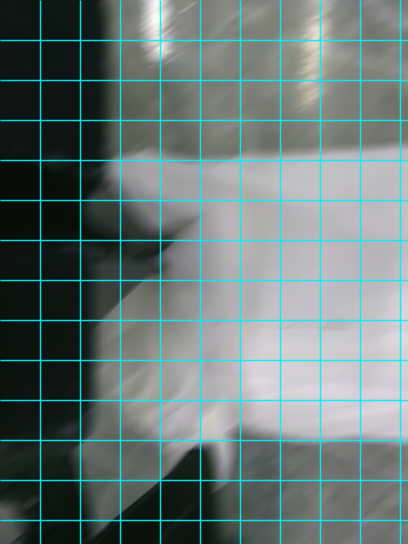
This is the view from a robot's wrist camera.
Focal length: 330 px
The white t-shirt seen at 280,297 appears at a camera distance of 0.229 m.
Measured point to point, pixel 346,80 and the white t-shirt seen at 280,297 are 0.134 m apart.
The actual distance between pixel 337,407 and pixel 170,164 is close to 0.217 m.
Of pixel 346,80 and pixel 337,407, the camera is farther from pixel 337,407.
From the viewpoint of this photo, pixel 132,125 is 0.202 m away.
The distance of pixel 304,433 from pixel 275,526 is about 0.145 m.
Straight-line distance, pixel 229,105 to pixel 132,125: 0.060 m.
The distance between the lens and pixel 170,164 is 0.205 m.
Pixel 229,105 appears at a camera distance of 0.191 m.
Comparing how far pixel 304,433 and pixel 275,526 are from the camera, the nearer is pixel 304,433.
